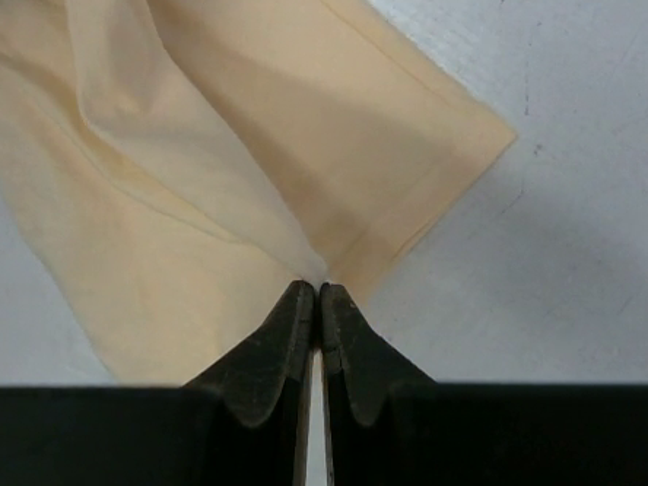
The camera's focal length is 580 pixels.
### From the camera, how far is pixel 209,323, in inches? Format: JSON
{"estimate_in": 10}

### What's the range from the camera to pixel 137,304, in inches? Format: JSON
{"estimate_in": 11}

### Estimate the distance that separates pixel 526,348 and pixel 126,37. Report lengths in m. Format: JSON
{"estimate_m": 0.21}

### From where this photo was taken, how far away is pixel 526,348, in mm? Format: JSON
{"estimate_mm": 264}

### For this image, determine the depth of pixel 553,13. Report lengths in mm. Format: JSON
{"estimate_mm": 233}

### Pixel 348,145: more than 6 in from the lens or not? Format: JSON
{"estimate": true}

